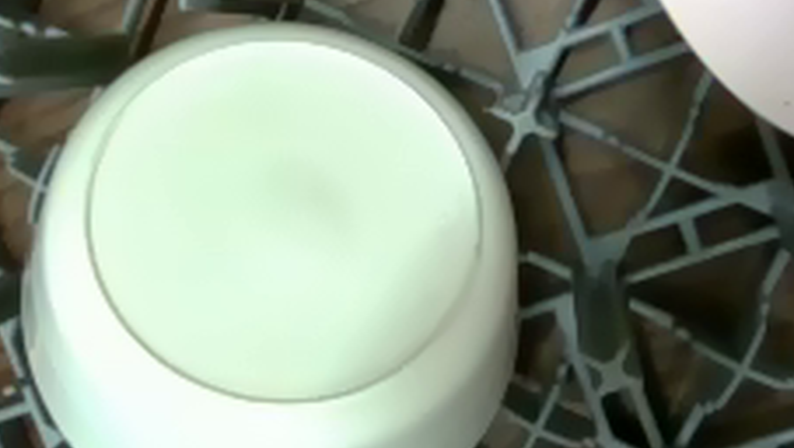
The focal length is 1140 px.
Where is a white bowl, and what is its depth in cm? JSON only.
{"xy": [271, 274], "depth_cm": 22.6}
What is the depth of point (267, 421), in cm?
21.7
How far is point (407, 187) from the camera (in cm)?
23.5
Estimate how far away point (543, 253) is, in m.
0.302
